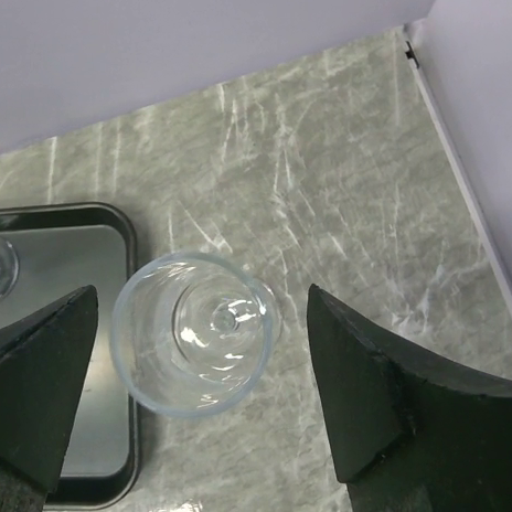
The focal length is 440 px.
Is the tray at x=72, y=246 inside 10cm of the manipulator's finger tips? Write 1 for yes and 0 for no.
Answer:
0
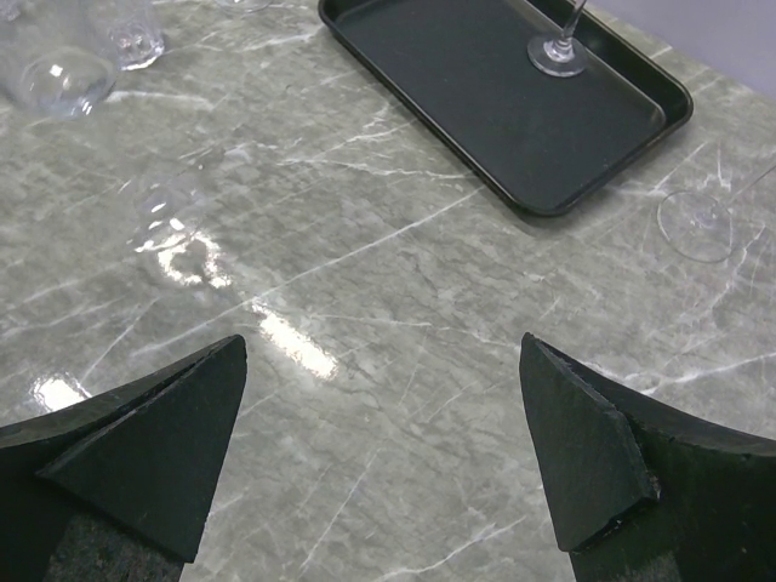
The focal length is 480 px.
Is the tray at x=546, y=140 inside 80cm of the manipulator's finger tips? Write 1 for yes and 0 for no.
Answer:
1
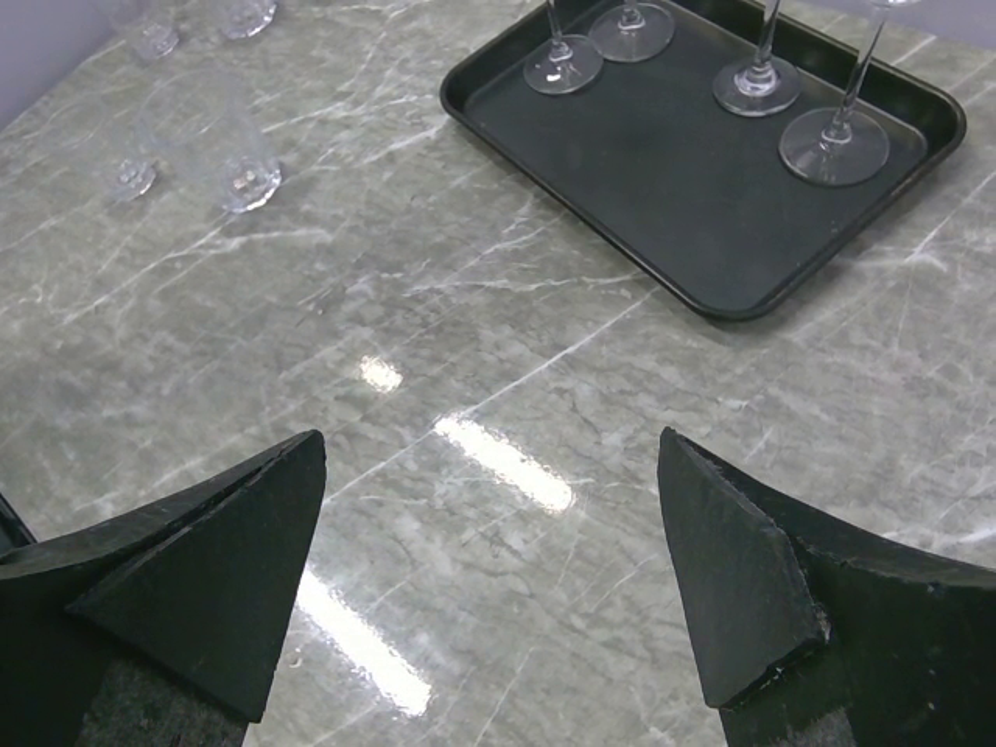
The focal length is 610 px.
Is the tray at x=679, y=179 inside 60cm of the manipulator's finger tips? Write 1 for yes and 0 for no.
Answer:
1
